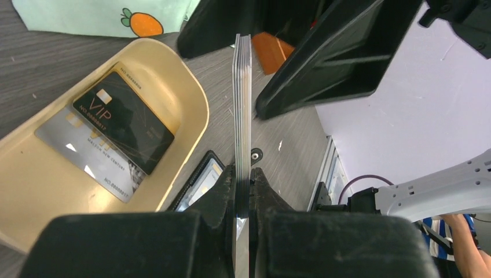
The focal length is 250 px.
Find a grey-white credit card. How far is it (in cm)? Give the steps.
Location: (65, 132)
Edges: (50, 119), (138, 186)
Apparent size = √((138 - 50)² + (186 - 119)²) = 111 px
True size ≈ 8.4 cm
Depth = focal length × true size / apparent size = 250 × 8.4 / 111 = 18.9 cm
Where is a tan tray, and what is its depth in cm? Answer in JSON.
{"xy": [48, 189], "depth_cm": 17.3}
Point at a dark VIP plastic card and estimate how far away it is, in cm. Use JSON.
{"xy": [111, 105], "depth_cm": 21.2}
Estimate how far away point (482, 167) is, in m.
0.335
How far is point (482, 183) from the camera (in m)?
0.328
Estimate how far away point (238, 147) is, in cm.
10.5
